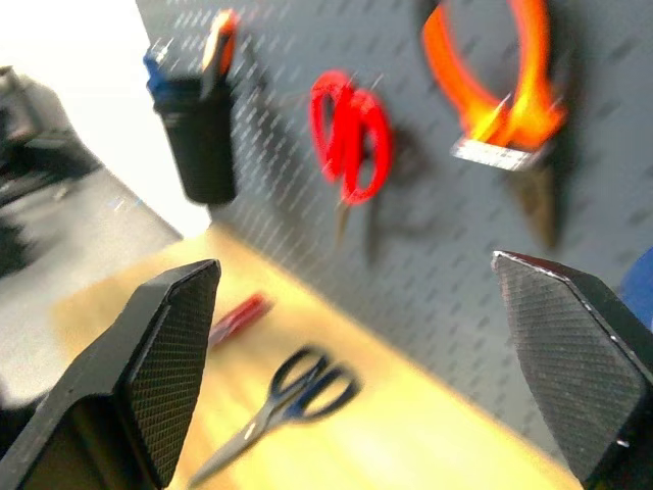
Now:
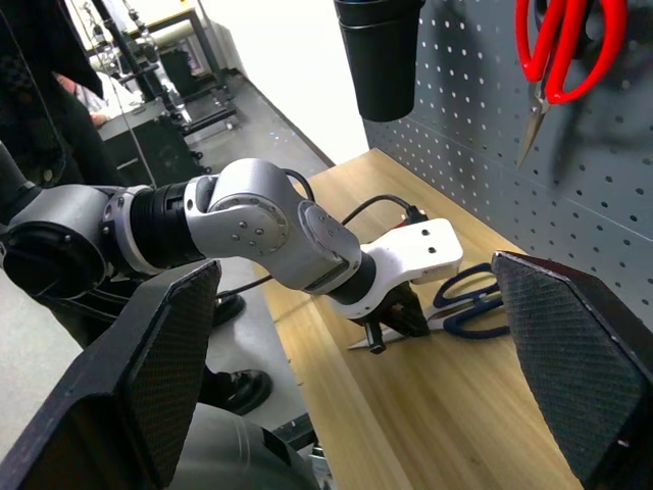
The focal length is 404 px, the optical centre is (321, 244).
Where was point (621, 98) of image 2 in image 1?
[405, 197]
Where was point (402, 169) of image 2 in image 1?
[243, 244]
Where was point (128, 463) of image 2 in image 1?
on the gripper
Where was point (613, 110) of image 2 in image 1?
[401, 206]
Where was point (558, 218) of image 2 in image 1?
[377, 296]
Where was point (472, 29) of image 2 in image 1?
[284, 126]
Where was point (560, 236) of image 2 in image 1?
[381, 311]
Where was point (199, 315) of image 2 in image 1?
on the gripper
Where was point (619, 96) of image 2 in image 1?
[403, 195]
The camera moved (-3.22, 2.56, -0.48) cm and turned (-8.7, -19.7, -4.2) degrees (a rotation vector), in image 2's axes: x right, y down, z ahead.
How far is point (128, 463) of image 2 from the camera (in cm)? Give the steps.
Same point in image 1: it moves with the camera, so can't triangulate
Estimated depth ≈ 6.5 cm
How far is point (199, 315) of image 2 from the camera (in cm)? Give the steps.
Same point in image 1: it moves with the camera, so can't triangulate
Estimated depth ≈ 8.8 cm
